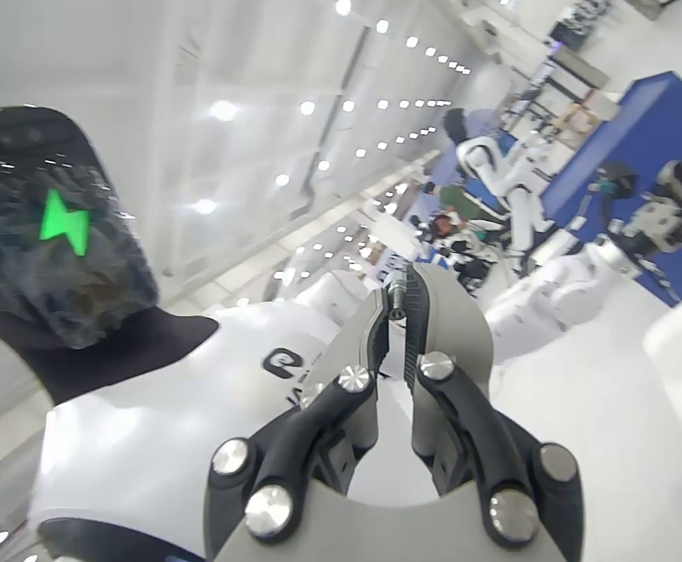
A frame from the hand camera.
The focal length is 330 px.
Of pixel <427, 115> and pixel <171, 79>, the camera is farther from pixel <427, 115>.
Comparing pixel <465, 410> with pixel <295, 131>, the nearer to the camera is pixel <465, 410>.
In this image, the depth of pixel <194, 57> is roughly 12.2 ft.
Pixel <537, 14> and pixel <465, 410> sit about 26.9 ft from each other.
